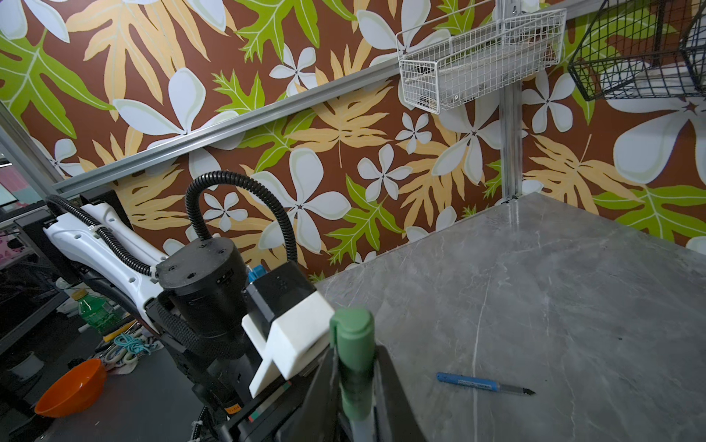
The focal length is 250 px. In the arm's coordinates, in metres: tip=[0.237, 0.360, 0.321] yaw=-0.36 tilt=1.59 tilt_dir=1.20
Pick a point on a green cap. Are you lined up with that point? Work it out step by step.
Green cap: pixel (351, 321)
Going straight down, the gripper lands at: (349, 361)
Error right in the picture ≈ 0.007 m
Error up in the picture ≈ -0.002 m
Picture right, in the arm's axes = (cos(yaw), sin(yaw)) = (cos(-0.36), sin(-0.36)) = (0.936, -0.352)
Picture up, in the arm's axes = (-sin(yaw), cos(yaw)) = (0.352, 0.936)
Move = error right × picture right + error up × picture up = 0.007 × (0.936, -0.352) + (-0.002) × (0.352, 0.936) = (0.006, -0.004) m
Goal = tip + move = (0.237, 0.360) + (0.006, -0.004) = (0.243, 0.356) m
Length of the move = √(0.006² + (-0.004)²) = 0.007 m
Lined up (within 0.02 m)? 0.007 < 0.02, so yes
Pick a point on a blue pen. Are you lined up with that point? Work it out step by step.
Blue pen: pixel (484, 384)
Going straight down, the gripper lands at: (349, 361)
Error right in the picture ≈ 0.107 m
Error up in the picture ≈ 0.153 m (measured parallel to the ground, though from here the point appears below the landing spot)
Picture right, in the arm's axes = (cos(yaw), sin(yaw)) = (cos(-0.36), sin(-0.36)) = (0.936, -0.352)
Picture up, in the arm's axes = (-sin(yaw), cos(yaw)) = (0.352, 0.936)
Move = error right × picture right + error up × picture up = 0.107 × (0.936, -0.352) + 0.153 × (0.352, 0.936) = (0.154, 0.106) m
Goal = tip + move = (0.237, 0.360) + (0.154, 0.106) = (0.391, 0.466) m
Length of the move = √(0.154² + 0.106²) = 0.187 m
Lined up (within 0.02 m)? 0.187 ≥ 0.02, so no
